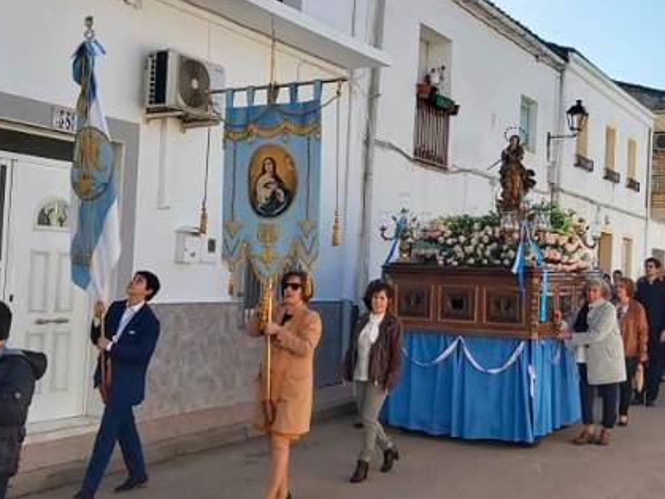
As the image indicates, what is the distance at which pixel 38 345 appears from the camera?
26.9ft

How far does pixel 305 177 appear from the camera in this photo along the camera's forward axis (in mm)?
7000

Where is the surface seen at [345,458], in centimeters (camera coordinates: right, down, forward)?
(12, 191, 828)

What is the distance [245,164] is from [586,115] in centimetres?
1217

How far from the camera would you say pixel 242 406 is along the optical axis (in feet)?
32.8

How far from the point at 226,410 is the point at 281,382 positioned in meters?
3.84

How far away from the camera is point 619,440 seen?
9435mm

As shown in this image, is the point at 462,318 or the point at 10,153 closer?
the point at 10,153

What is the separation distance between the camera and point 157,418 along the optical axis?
8.97m

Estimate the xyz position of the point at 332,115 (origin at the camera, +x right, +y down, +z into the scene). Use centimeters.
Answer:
(0, -175, 1174)

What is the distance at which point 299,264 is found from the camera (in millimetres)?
6808

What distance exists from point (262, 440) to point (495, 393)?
2.37 meters

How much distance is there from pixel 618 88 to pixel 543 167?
17.7 feet

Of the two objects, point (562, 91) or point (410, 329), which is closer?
point (410, 329)

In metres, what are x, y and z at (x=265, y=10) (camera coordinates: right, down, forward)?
(-0.71, -2.54, 9.57)

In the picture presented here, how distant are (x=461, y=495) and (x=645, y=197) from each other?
65.2 feet

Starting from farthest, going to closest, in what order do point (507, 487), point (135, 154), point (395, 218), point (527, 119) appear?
point (527, 119) → point (395, 218) → point (135, 154) → point (507, 487)

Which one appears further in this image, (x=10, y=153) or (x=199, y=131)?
(x=199, y=131)

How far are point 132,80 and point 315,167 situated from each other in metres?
2.67

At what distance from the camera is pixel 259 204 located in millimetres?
7141

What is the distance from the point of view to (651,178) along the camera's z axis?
25.7 metres

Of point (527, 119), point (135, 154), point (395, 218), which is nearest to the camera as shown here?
point (135, 154)

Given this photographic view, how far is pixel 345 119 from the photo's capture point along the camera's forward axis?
12.0 metres
